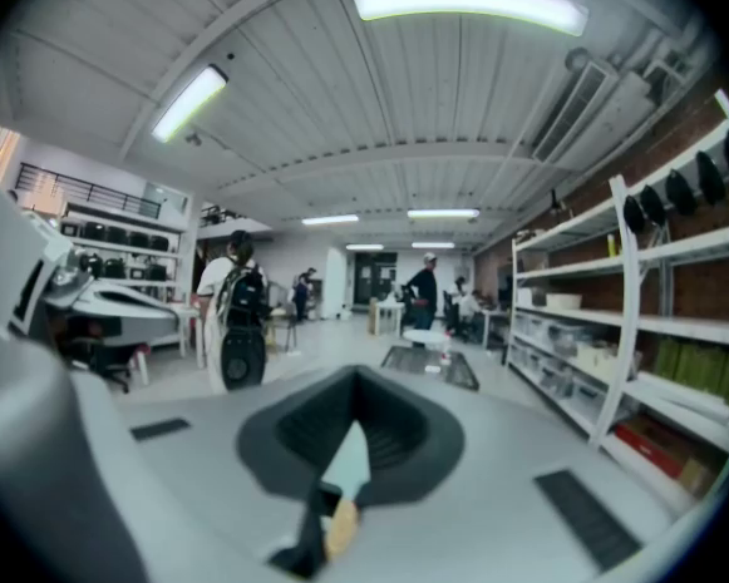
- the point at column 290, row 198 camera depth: 11.3 feet
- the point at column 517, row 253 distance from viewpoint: 8.3 feet
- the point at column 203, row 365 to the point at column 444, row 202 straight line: 15.9 feet
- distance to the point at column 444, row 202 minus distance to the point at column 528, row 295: 4.4 feet
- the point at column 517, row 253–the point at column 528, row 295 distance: 2.9 feet
